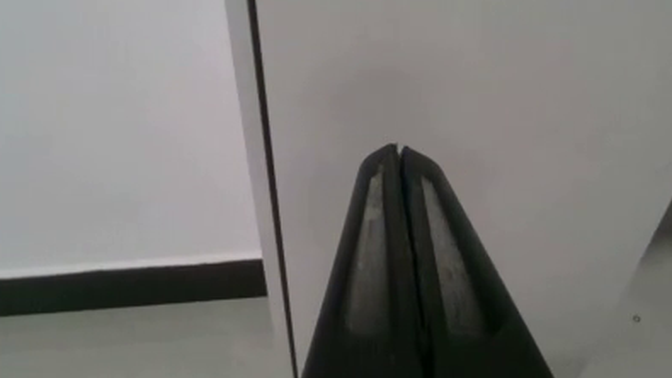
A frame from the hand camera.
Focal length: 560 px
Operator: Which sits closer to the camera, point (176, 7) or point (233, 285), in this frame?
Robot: point (176, 7)
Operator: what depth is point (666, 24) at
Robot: roughly 252 mm
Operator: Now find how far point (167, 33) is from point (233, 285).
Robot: roughly 351 mm
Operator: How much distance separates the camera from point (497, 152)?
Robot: roughly 290 mm
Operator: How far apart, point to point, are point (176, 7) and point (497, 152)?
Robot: roughly 351 mm
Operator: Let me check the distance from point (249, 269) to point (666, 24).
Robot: roughly 580 mm
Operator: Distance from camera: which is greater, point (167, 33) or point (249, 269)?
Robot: point (249, 269)
